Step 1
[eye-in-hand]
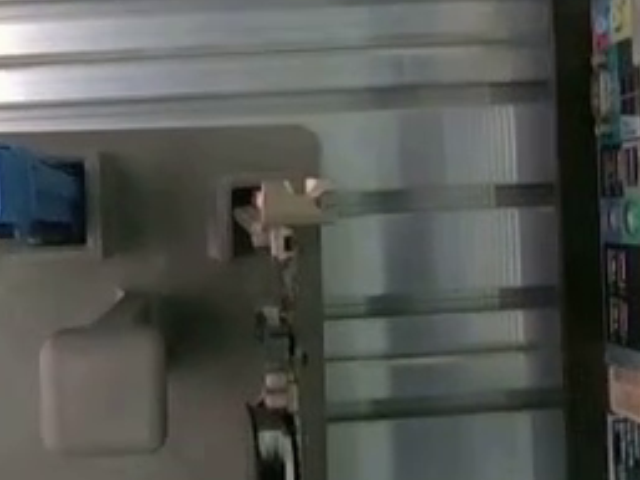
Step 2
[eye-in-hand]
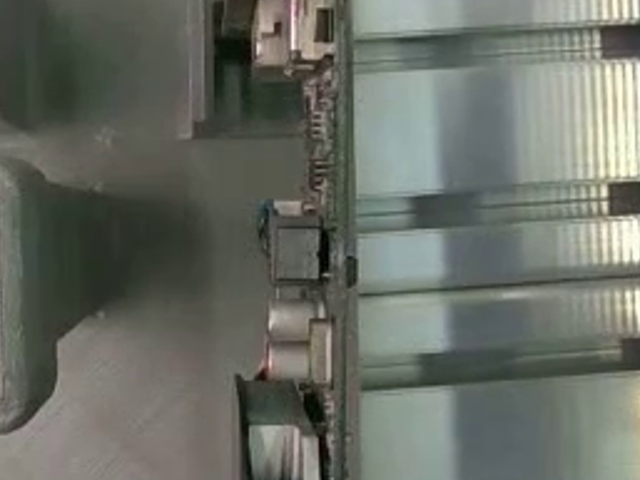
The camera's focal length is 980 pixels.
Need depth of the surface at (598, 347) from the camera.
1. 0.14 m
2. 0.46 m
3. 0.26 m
3. 0.26 m
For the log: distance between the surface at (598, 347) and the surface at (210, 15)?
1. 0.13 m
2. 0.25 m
1. 0.13 m
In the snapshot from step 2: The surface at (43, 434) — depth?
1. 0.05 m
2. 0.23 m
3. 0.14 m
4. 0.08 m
2. 0.23 m
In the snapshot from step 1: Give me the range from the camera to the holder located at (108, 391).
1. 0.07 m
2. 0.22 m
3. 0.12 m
2. 0.22 m
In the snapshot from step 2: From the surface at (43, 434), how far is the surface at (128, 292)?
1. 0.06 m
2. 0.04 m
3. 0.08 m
2. 0.04 m
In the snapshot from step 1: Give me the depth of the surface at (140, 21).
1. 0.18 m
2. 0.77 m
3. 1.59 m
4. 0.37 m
4. 0.37 m
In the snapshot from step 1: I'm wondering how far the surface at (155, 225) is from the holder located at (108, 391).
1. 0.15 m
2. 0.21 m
1. 0.15 m
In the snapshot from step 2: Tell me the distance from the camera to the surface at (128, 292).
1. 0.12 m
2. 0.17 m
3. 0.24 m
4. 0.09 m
3. 0.24 m
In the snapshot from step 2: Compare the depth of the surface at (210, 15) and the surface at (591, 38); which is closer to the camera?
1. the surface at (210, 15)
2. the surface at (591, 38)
1. the surface at (210, 15)
